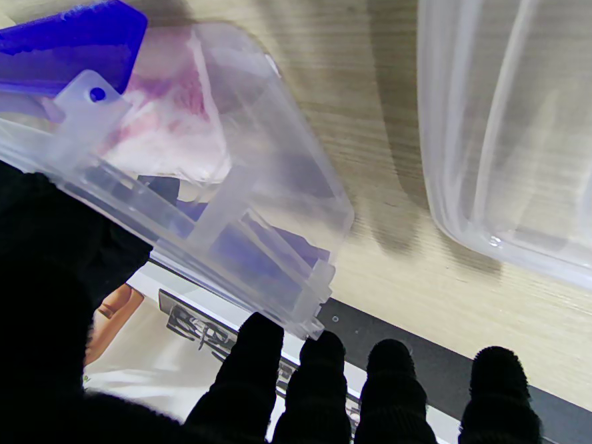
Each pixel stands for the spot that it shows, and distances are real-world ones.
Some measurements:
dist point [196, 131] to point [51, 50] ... 0.060 metres
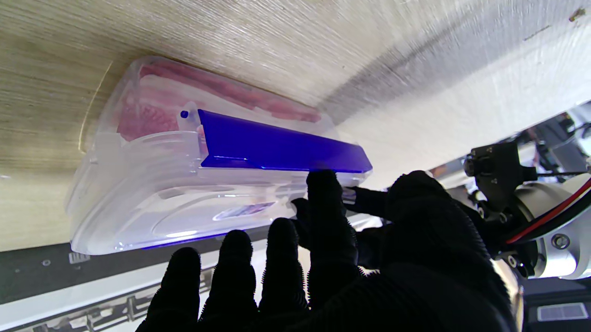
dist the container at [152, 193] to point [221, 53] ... 0.085 metres
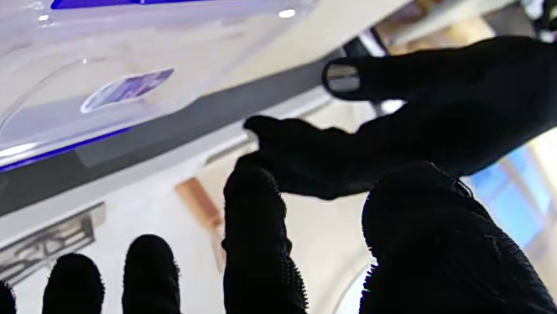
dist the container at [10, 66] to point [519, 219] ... 1.604 metres
